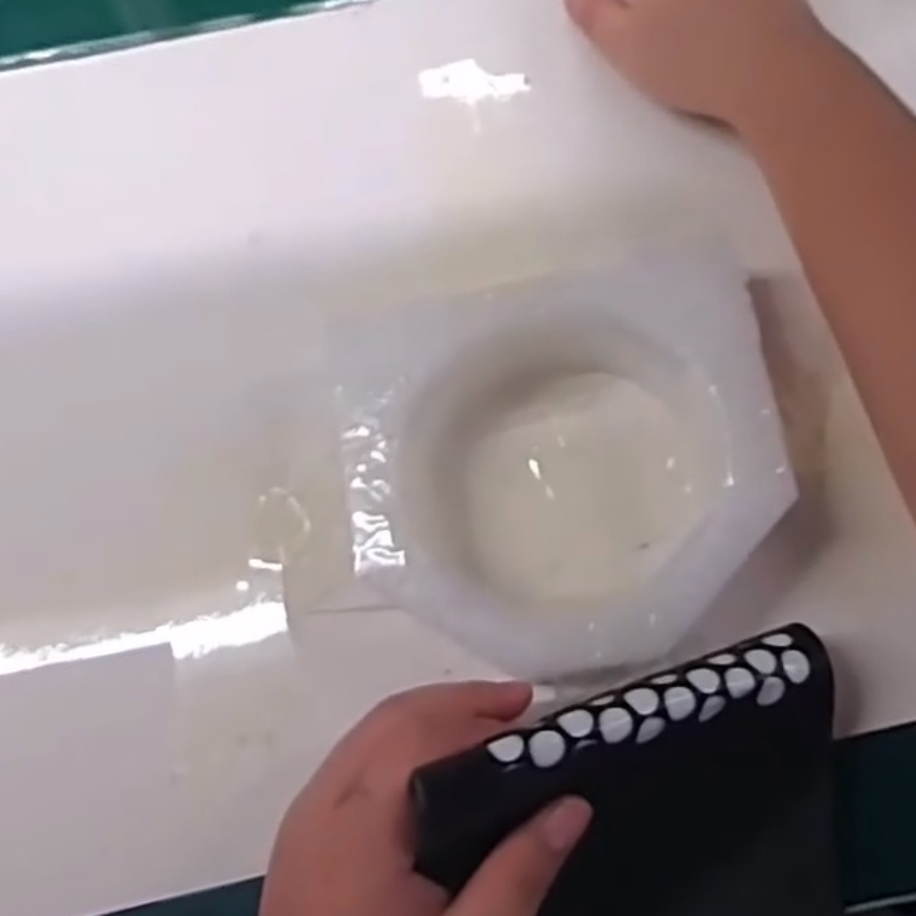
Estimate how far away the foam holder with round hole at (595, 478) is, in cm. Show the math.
Edges: (344, 472), (794, 472)
Real span ≈ 15.7 cm
Apparent span = 794 - 344 = 450 px
Focal length ≈ 950 px
Depth = focal length · real span / apparent span = 950 · 15.7 / 450 = 33.1 cm
